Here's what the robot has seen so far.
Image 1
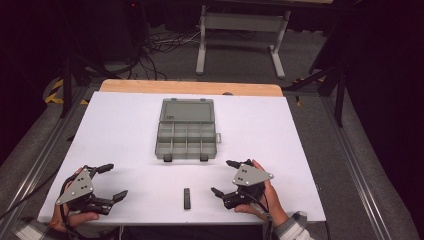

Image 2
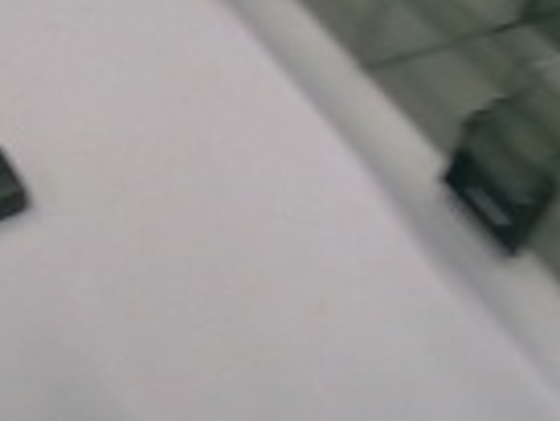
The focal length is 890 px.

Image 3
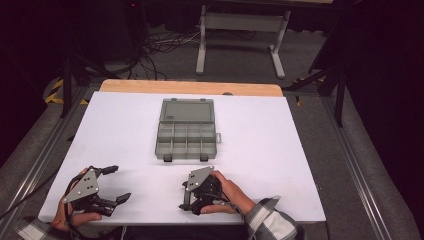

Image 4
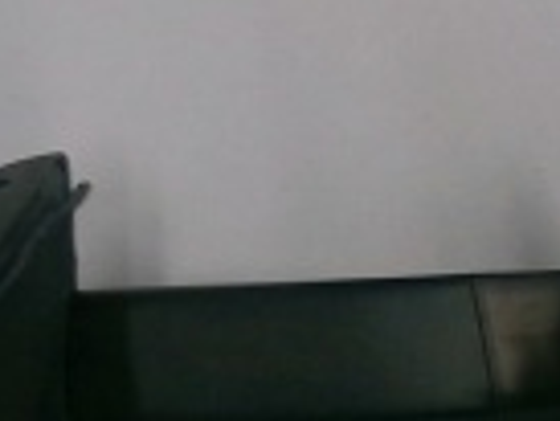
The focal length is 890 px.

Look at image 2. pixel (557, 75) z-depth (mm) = 205
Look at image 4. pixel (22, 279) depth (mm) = 72
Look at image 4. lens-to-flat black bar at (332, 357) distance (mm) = 87
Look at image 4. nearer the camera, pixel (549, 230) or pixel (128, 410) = pixel (128, 410)
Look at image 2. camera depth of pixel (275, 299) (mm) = 195
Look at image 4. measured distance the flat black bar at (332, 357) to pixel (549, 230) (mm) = 40
